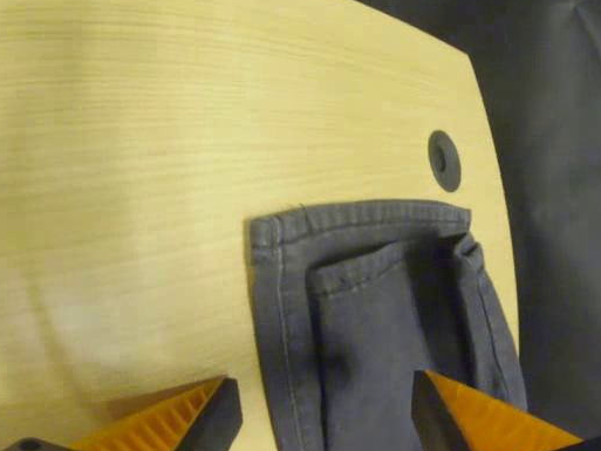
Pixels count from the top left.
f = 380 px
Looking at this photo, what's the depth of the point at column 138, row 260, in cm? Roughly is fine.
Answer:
14
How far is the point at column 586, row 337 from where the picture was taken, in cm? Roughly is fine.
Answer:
49
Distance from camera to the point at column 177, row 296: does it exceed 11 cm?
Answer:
yep
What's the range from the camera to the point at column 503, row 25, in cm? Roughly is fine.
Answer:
59
